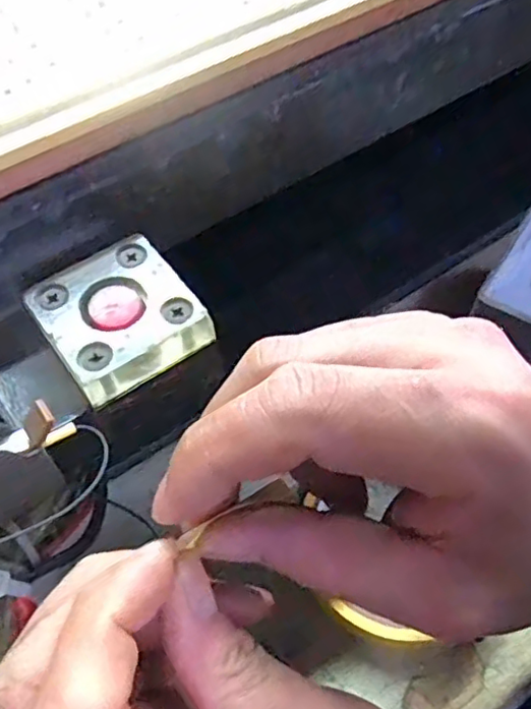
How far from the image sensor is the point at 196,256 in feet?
1.32

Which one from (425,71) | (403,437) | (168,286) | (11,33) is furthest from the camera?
(425,71)

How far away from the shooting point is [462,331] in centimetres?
15.9

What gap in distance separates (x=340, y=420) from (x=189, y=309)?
68mm

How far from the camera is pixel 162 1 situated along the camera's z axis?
0.720 feet

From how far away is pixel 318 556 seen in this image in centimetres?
16.0

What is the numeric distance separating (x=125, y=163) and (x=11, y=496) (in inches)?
4.03

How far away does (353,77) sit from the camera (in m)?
0.23

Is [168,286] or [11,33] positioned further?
[11,33]

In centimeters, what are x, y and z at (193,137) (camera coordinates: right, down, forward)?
(-2.2, -6.6, 20.4)

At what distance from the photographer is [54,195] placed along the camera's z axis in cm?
19.0

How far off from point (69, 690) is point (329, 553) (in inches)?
2.64

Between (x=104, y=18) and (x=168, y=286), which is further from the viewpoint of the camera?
(x=104, y=18)

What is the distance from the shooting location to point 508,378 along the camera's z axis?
0.471 feet

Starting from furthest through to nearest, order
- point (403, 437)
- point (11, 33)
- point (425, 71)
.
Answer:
1. point (425, 71)
2. point (11, 33)
3. point (403, 437)

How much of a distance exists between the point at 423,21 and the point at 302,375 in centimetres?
16.2

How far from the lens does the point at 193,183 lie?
21.4 centimetres

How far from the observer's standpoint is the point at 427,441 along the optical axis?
0.441 ft

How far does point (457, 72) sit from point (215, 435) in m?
0.19

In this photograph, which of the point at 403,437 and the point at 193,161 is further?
the point at 193,161

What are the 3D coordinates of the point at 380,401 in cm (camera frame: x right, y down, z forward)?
(2.5, 1.0, 13.5)

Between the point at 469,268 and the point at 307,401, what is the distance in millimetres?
275

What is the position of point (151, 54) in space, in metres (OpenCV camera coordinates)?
(-0.034, -0.089, 0.202)
